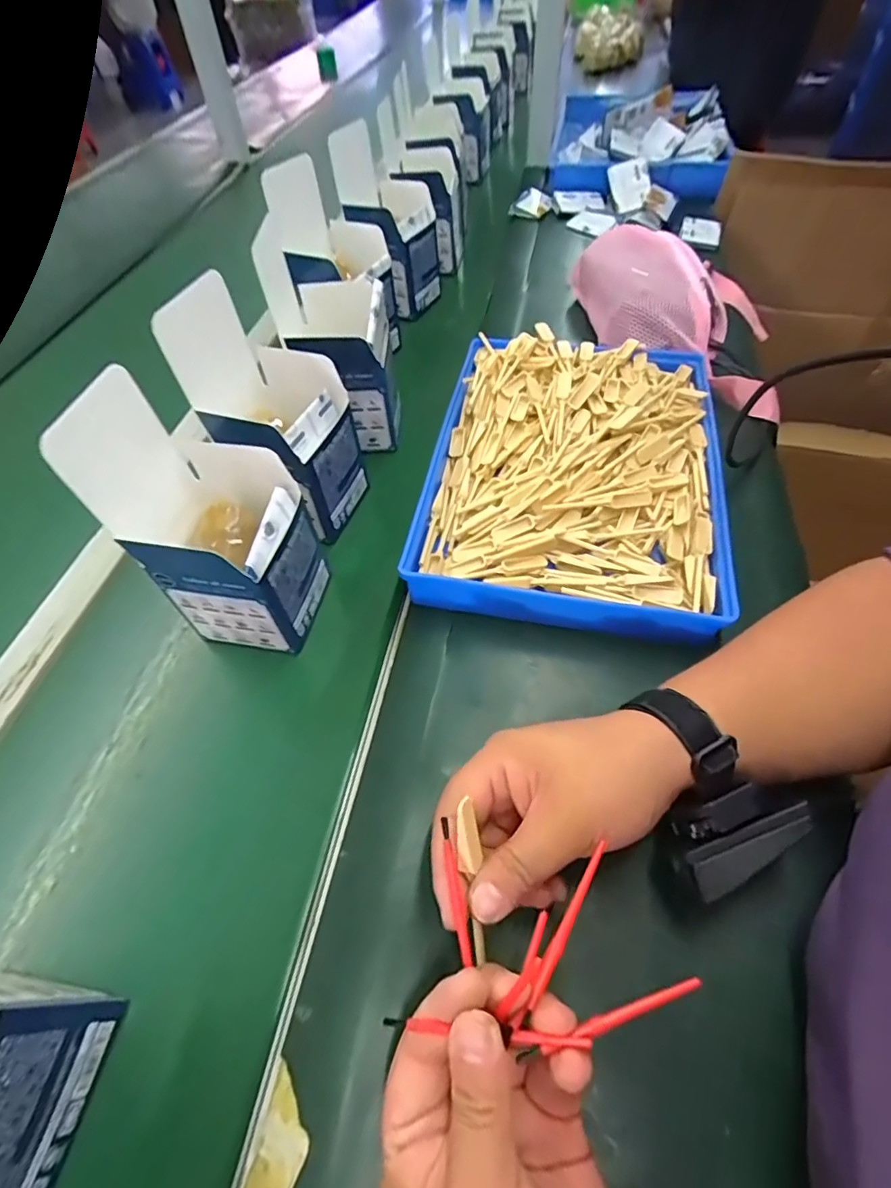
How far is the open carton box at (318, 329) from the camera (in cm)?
49.6
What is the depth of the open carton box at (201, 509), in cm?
35.2
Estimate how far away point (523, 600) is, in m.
0.435
